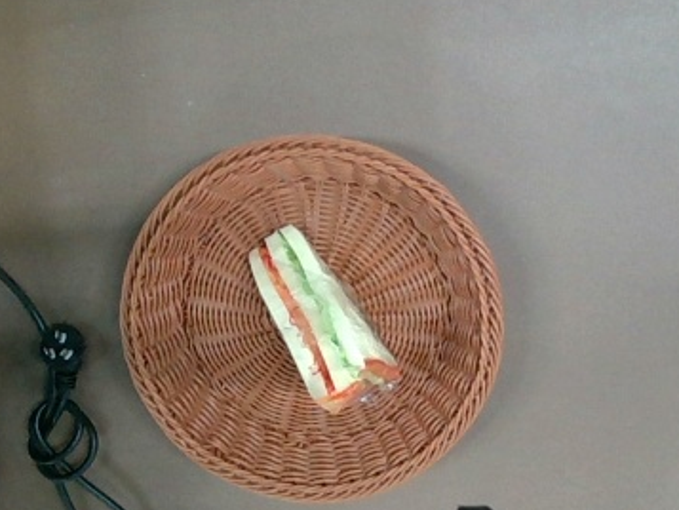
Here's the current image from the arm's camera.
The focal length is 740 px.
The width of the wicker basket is 293 mm.
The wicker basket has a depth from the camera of 603 mm.
